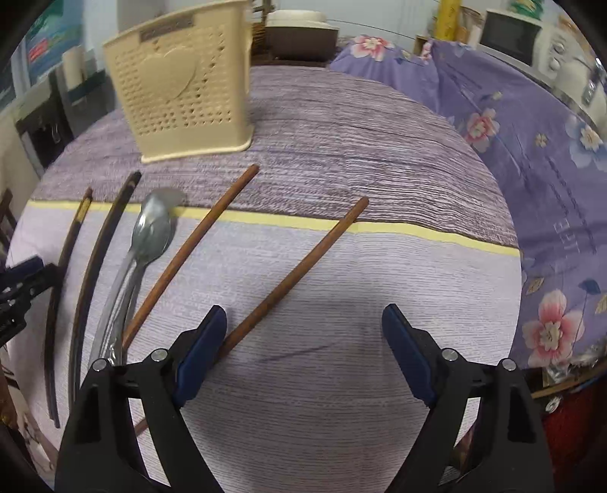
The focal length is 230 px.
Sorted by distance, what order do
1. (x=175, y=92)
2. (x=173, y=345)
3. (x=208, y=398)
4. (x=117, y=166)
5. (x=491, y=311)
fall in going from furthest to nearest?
1. (x=117, y=166)
2. (x=175, y=92)
3. (x=491, y=311)
4. (x=208, y=398)
5. (x=173, y=345)

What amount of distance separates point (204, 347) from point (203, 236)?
9.8 centimetres

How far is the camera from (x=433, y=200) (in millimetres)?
190

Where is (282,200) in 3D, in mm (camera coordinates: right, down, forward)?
(-17, -35, 183)

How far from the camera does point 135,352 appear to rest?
105 mm

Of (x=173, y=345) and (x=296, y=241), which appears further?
(x=296, y=241)

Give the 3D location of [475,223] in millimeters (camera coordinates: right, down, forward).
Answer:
(167, -20, 182)

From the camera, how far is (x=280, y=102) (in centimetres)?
30.8

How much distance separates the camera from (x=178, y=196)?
176 millimetres

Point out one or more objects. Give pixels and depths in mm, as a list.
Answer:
- brown stick (300, 273): 144 mm

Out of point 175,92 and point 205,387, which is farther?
point 175,92

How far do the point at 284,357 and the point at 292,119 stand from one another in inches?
10.73

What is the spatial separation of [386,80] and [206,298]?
78.8 centimetres

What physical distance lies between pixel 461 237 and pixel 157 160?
0.317 metres

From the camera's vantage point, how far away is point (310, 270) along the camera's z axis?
14.6 centimetres

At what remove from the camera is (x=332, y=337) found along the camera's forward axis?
0.121 metres

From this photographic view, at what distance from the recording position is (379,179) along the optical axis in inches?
8.05

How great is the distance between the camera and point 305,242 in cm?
16.0
